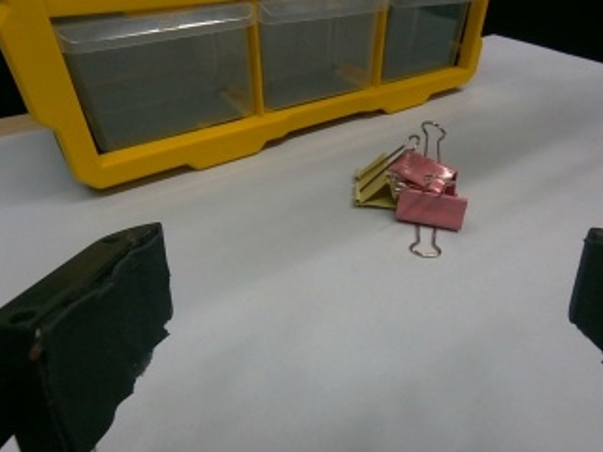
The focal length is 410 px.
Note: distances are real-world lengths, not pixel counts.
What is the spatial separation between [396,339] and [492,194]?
152 millimetres

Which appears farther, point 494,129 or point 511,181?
point 494,129

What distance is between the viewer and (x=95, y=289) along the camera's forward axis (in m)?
0.069

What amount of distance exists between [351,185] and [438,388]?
0.521 ft

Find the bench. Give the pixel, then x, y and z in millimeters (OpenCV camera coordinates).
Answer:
(309, 319), at (4, 45, 199)

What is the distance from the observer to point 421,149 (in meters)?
0.335

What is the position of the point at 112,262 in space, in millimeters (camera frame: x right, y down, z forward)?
(-33, 7, 75)

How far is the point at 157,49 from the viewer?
0.855ft

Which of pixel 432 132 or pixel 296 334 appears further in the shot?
pixel 432 132

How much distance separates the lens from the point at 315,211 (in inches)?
10.55

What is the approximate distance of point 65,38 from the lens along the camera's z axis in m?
0.225

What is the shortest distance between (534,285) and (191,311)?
0.181m

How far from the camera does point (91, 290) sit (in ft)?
0.225

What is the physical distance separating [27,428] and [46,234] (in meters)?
0.222

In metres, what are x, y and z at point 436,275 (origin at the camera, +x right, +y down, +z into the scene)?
(0.074, 0.028, 0.221)

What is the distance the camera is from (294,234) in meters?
0.250

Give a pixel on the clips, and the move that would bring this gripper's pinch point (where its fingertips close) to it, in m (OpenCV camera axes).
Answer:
(417, 189), offset (0.055, -0.030, 0.139)

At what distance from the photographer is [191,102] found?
29.2cm

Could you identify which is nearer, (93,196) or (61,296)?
(61,296)
